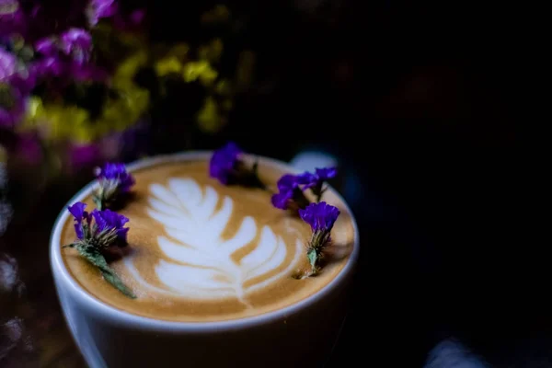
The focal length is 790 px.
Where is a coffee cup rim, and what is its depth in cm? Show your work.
Position in the image: (188, 327)
Edges: (52, 260), (353, 266)
Span in the image = sqrt((353 - 52)**2 + (266 - 260)**2) = 301 px
True span ~ 9.3 cm
Depth = focal length * true span / span in the image = 790 * 9.3 / 301 = 24.4 cm
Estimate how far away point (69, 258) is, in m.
0.266
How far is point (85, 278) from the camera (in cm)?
25.8
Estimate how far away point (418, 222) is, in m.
0.343
